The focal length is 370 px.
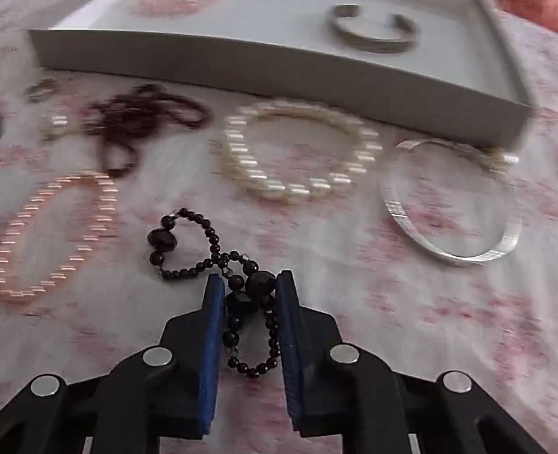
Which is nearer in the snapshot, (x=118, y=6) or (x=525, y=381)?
(x=525, y=381)

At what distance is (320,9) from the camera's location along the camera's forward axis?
259mm

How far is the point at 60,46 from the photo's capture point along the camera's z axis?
7.52 inches

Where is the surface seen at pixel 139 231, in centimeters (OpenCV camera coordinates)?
(-5.6, 0.2, 14.2)

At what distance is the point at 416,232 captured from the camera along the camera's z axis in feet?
0.474

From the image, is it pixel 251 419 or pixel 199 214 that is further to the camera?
pixel 199 214

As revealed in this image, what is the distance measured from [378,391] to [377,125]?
144 mm

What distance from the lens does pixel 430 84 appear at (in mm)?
152

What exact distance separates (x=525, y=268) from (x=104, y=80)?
10.02 inches

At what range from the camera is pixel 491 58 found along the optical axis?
21.4 centimetres

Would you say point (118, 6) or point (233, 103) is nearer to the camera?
point (233, 103)

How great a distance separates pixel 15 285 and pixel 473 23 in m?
0.364

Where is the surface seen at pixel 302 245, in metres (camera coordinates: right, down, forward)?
(0.009, 0.007, 0.142)

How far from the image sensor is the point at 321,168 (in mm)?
164

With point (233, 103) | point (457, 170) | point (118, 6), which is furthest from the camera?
point (118, 6)

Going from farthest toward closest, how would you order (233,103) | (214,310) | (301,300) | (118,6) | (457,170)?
(118,6), (233,103), (457,170), (301,300), (214,310)

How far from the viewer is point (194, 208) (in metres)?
0.150

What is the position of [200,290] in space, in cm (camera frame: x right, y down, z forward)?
(-2.8, 2.3, 13.0)

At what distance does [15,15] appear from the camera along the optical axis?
0.959 ft

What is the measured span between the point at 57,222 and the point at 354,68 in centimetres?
15.2

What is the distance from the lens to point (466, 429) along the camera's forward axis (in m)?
0.056

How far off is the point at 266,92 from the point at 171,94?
5.2 centimetres

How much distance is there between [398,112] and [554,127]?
13.0 cm
